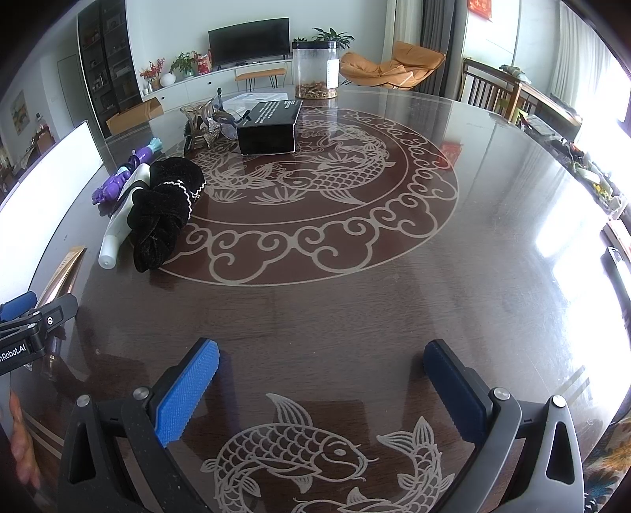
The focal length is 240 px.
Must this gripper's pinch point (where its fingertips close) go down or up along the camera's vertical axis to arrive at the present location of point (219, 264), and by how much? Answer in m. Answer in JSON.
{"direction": "up", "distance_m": 0.040}

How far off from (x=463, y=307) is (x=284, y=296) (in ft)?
0.335

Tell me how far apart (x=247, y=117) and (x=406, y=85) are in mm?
1868

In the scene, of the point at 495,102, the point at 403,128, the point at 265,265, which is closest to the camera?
the point at 265,265

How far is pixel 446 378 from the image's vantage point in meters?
0.082

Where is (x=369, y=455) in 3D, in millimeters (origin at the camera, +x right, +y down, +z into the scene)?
(22, 80, 81)

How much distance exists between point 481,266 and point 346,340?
0.352 feet

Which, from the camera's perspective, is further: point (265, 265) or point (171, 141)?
point (171, 141)

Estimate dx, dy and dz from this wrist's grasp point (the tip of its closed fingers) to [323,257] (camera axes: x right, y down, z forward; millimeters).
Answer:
(1, -45, 14)

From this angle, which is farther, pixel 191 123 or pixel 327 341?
pixel 191 123

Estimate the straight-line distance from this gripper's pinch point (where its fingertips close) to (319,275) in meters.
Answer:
0.035

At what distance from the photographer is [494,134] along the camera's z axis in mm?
323

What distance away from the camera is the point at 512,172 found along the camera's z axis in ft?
0.761

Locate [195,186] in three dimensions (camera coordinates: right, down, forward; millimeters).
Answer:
(-94, -64, 160)

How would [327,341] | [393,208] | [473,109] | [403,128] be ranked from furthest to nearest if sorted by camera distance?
[473,109]
[403,128]
[393,208]
[327,341]

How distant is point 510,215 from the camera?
17.5 cm

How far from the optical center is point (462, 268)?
0.138 m

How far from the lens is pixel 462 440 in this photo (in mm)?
80

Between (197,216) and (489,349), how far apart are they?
21.6cm

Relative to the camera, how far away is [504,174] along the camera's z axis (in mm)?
224

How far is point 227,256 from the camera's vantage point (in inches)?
5.68

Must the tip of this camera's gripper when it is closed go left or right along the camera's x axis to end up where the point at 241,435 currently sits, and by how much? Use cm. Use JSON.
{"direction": "left", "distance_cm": 3.5}

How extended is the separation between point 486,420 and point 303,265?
0.119 metres

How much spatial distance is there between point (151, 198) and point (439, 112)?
483mm

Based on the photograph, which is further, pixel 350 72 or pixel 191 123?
pixel 350 72

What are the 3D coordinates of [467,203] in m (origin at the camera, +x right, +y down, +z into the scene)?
(0.130, -0.059, 0.179)

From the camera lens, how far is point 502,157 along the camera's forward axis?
0.843ft
